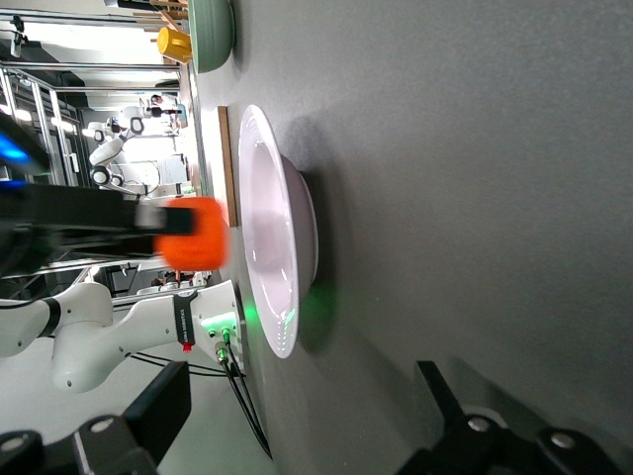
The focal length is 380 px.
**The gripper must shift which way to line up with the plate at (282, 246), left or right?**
left

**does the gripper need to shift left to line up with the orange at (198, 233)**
Yes.

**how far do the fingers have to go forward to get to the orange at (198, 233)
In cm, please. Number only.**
13.7

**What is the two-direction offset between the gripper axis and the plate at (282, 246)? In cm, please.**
left: 2.3; up: 2.8

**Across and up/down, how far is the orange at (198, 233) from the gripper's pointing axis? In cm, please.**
left: 8.1; up: 4.9

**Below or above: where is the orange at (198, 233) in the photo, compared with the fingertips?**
Above.

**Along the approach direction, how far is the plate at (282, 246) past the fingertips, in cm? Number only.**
21.3

